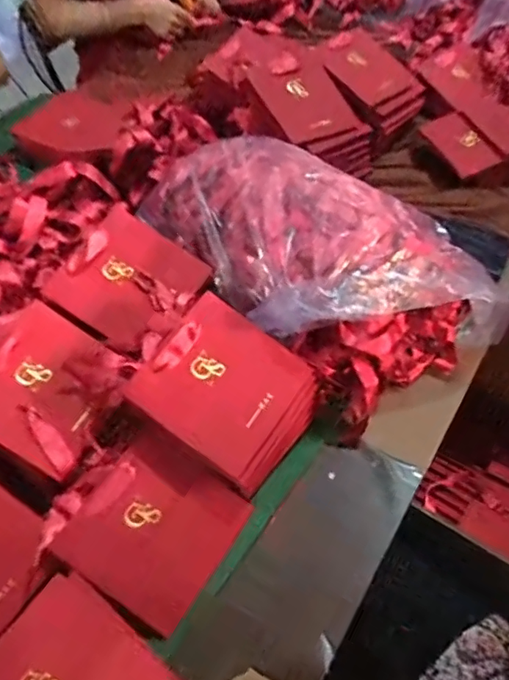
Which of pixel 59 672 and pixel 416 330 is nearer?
pixel 59 672

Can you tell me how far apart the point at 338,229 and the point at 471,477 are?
515mm

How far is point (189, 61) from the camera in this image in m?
1.162

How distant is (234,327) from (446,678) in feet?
1.336

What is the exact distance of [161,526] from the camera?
0.538 m

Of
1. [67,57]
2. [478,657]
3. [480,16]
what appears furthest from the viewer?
[67,57]

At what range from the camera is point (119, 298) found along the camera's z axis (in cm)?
62.6

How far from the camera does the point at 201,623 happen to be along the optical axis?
51.7 centimetres

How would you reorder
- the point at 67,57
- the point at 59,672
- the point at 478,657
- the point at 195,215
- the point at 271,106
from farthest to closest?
the point at 67,57
the point at 271,106
the point at 195,215
the point at 478,657
the point at 59,672

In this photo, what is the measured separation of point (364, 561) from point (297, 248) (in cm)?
33.9

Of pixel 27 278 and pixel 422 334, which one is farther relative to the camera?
pixel 27 278

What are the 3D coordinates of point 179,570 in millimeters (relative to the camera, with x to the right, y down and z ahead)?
(-71, 221, 531)

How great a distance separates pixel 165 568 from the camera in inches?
20.76

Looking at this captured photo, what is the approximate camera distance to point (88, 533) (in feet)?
1.688

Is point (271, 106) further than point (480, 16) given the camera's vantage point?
No

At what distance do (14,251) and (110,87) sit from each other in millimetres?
467

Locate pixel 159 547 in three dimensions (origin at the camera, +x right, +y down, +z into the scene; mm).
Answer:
(-91, 199, 532)

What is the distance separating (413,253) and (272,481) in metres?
0.288

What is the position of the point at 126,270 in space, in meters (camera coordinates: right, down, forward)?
(-0.146, -0.079, 0.640)

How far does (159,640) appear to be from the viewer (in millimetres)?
500

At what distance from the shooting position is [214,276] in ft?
2.176

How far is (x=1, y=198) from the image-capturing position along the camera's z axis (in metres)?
0.796

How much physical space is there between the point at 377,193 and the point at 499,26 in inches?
23.09
